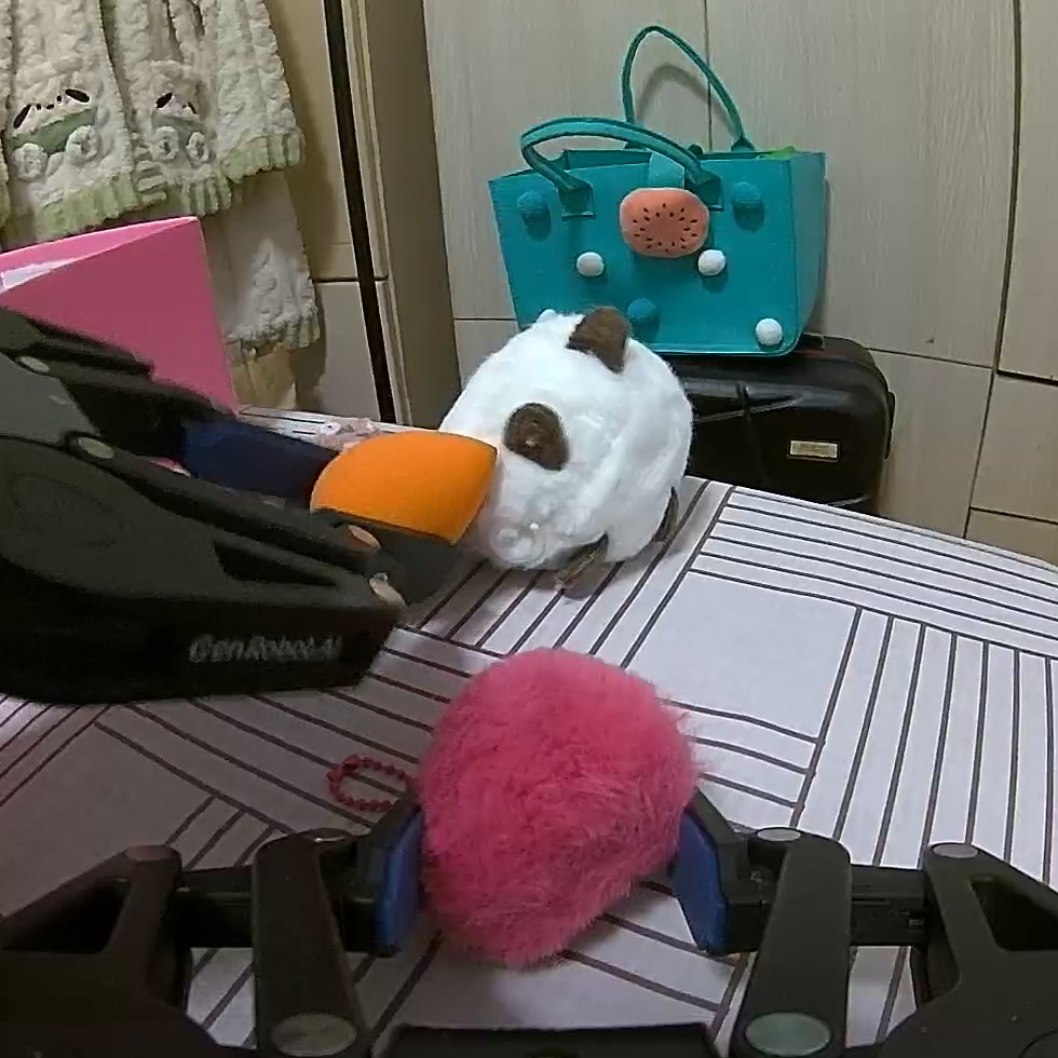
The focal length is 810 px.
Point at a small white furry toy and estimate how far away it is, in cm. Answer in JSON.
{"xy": [587, 417], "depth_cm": 21.3}
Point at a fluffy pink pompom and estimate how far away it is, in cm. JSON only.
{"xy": [557, 777], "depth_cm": 12.2}
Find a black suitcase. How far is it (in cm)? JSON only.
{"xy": [803, 421], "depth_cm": 73.4}
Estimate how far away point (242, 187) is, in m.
1.000
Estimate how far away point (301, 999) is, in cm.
6.2
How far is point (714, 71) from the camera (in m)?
0.737
